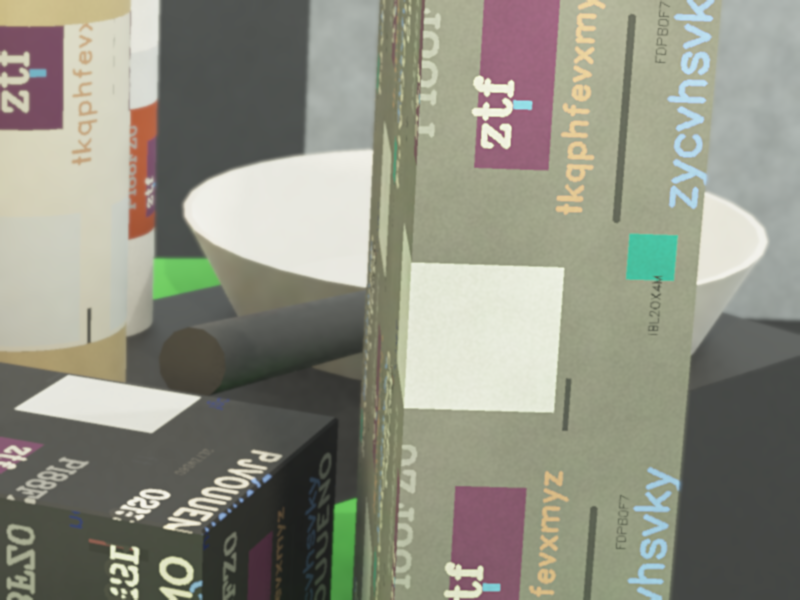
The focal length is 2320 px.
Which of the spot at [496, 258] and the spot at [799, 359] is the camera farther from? The spot at [799, 359], it's more distant.
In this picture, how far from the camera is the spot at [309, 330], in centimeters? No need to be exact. Around 76 cm.
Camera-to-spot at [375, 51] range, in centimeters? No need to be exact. About 407 cm from the camera.
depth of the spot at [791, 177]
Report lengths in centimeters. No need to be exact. The camera is 418 cm from the spot at [791, 177].
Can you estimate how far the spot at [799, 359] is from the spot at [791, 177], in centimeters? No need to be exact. Somewhere around 36 cm.
